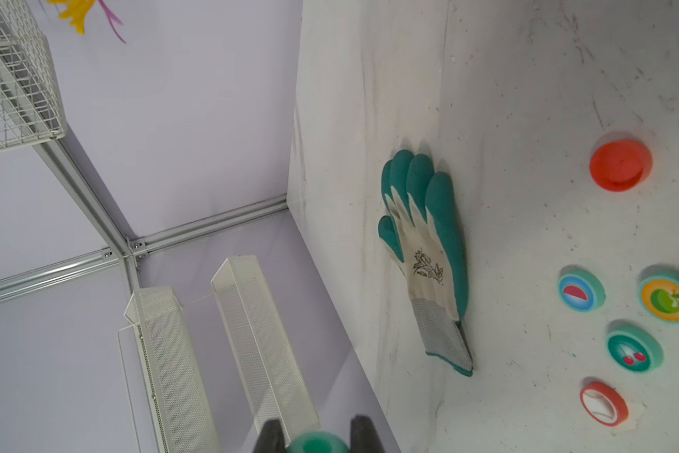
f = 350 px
How long is the glove please? Reply in plain English. The longest visible dimension of the glove is 8.9 inches.
